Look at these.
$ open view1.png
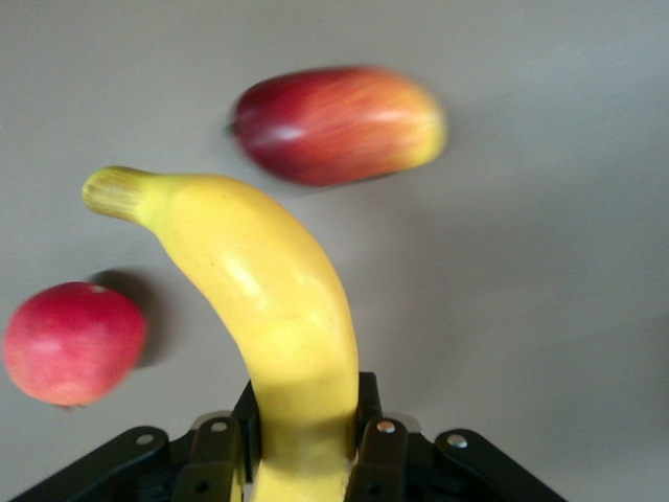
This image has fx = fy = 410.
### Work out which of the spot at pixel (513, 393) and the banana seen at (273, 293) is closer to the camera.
The banana seen at (273, 293).

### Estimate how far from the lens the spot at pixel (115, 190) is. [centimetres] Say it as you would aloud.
Thirteen centimetres.

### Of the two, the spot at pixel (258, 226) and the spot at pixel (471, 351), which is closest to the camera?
The spot at pixel (258, 226).

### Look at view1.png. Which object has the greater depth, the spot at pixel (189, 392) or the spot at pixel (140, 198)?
The spot at pixel (189, 392).

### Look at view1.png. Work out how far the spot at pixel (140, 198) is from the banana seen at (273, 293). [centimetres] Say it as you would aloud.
Five centimetres.

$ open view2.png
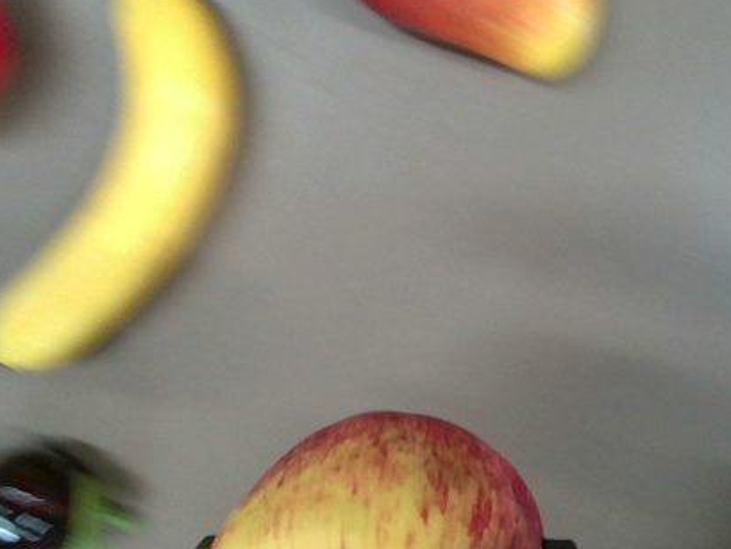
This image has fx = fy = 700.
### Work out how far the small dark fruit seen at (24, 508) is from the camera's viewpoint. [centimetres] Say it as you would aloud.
Thirty-one centimetres.

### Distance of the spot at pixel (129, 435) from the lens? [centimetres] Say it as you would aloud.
Thirty-five centimetres.

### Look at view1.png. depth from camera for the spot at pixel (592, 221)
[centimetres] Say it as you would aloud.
Twenty-seven centimetres.

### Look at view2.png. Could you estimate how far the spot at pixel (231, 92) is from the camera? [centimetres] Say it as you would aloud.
Thirty-one centimetres.

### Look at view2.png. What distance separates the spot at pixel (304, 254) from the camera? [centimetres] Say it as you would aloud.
Thirty-two centimetres.

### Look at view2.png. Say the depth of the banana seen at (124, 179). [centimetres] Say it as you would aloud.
Twenty-nine centimetres.

